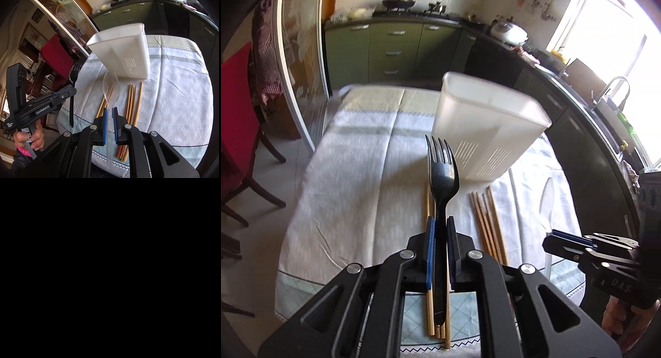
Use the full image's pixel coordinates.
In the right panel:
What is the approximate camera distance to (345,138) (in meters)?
0.29

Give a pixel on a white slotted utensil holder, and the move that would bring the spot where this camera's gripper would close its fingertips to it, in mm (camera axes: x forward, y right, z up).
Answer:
[485, 127], offset (53, 53, 96)

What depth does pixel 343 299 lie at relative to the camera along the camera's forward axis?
0.150 feet

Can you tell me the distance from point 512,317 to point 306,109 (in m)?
1.16

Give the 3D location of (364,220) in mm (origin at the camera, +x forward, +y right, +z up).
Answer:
(224, -109, -58)

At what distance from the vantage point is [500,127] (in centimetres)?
18.2

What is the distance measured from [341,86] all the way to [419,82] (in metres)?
0.86

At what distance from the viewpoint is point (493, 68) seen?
1.04m

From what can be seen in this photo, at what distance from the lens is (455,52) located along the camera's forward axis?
1391mm

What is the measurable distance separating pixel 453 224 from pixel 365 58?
1.70 metres

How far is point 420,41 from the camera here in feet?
3.89

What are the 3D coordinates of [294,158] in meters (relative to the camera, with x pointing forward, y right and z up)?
(0.940, -1.119, 0.168)

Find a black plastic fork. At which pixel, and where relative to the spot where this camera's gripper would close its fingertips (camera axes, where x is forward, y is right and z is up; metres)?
(442, 170), offset (0.004, 0.003, 0.042)

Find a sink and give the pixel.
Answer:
(605,127)

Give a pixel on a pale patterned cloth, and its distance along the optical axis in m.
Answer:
[353, 176], 0.253 m

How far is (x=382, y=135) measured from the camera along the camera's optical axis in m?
0.31

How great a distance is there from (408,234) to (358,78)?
1.71 metres

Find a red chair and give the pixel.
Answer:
(237, 121)

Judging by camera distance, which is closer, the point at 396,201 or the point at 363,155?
the point at 396,201

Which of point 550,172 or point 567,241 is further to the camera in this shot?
point 550,172

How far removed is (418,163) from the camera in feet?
0.97

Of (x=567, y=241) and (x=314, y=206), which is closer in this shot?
(x=567, y=241)
